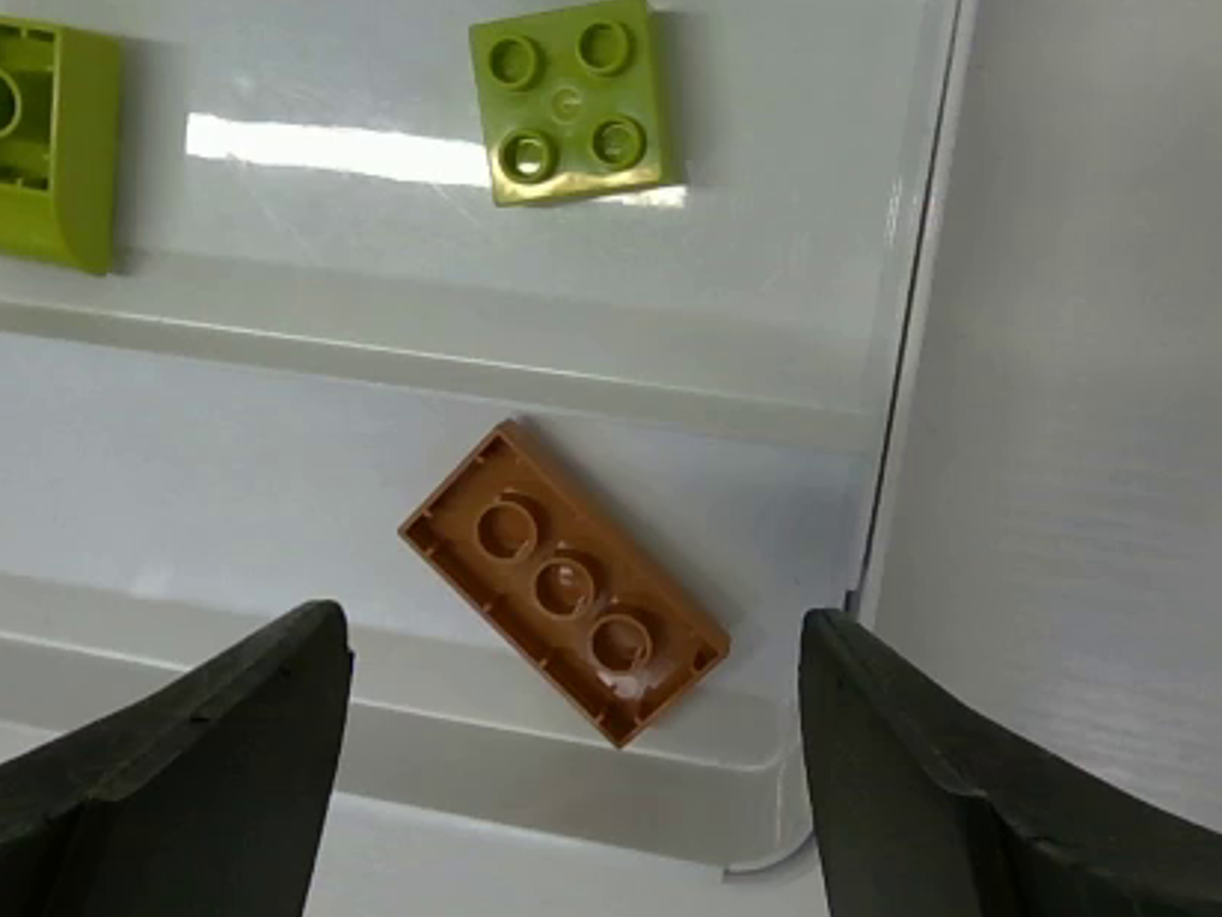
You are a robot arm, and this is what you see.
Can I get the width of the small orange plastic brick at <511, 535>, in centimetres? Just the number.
3.3

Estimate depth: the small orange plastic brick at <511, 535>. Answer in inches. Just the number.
9.3

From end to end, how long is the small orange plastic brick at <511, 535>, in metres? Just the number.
0.064

